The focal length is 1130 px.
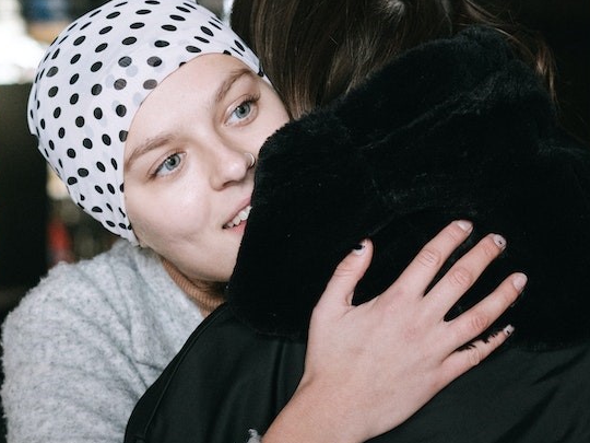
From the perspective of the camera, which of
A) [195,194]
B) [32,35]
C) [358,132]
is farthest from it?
[32,35]

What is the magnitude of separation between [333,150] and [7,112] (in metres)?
5.88

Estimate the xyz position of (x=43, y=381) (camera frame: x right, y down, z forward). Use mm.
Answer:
(-220, 140, 997)

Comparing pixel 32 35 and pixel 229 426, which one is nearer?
pixel 229 426

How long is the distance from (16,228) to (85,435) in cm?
562

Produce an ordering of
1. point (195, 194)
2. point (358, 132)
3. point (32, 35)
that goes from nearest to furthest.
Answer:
point (358, 132), point (195, 194), point (32, 35)

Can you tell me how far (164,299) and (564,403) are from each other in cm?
43

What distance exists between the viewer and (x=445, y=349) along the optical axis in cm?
82

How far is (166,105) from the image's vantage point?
972 millimetres

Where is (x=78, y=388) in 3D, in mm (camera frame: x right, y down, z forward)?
(-187, 145, 984)

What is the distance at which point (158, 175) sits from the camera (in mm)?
986

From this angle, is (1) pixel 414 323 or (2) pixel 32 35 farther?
(2) pixel 32 35

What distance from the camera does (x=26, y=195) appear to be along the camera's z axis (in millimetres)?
6352

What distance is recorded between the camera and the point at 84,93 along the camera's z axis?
100 cm

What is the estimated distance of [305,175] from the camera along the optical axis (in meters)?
0.78

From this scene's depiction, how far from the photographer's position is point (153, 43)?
987 millimetres

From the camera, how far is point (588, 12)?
4.45 m

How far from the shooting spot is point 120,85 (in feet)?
3.20

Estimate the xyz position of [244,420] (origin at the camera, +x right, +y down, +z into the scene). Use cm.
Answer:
(-4, 15, 87)

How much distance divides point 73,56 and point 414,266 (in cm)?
39

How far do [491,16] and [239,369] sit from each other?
1.76ft

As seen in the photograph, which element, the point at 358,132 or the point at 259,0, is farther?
the point at 259,0

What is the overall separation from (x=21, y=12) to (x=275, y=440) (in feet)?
21.2
